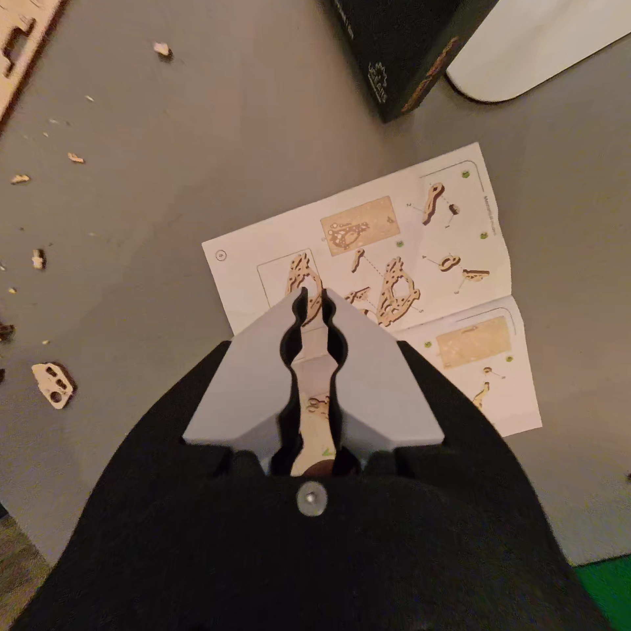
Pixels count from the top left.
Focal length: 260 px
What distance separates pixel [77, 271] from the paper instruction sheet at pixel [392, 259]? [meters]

Approximately 0.194 meters.

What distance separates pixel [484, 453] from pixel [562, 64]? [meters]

Approximately 0.194 meters.

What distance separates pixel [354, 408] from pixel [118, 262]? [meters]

Approximately 0.170 meters.

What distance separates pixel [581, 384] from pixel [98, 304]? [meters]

Approximately 0.306 meters.

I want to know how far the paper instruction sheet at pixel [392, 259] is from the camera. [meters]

Approximately 0.156 meters.

